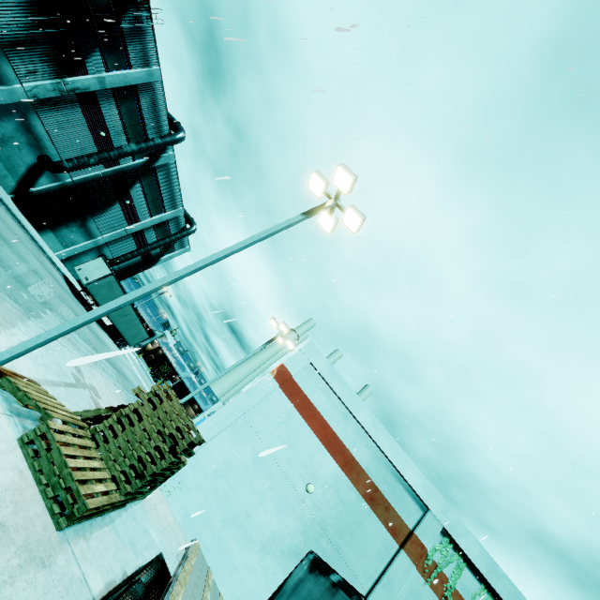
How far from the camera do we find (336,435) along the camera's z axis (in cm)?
1708

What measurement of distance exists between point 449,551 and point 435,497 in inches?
95.0

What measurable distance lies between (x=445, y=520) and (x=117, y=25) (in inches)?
1524

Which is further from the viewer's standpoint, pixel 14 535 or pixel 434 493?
pixel 434 493

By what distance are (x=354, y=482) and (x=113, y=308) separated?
15201 mm

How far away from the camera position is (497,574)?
15180mm

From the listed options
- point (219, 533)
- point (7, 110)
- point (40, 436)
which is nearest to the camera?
point (40, 436)

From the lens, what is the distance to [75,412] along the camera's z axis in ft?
27.8

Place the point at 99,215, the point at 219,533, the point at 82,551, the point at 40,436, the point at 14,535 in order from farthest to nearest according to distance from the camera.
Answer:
1. the point at 99,215
2. the point at 219,533
3. the point at 40,436
4. the point at 82,551
5. the point at 14,535

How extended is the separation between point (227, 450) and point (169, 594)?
41.0 feet

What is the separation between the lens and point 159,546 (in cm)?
963

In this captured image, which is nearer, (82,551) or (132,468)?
(82,551)

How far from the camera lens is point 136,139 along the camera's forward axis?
29094mm

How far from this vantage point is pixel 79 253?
1357 inches

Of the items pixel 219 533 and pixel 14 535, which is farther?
pixel 219 533

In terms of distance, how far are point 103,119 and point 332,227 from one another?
2708cm

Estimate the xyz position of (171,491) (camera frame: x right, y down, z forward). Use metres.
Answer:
(-6.14, 9.13, 14.29)

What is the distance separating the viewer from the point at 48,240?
30.9 m

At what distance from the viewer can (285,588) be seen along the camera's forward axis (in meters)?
10.0

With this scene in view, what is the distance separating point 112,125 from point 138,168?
4.76m

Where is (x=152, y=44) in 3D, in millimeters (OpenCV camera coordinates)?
(-11905, -20597, 24188)

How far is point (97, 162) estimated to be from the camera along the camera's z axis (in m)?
26.5

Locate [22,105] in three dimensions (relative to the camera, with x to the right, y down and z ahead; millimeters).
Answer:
(-20312, -14215, 21922)
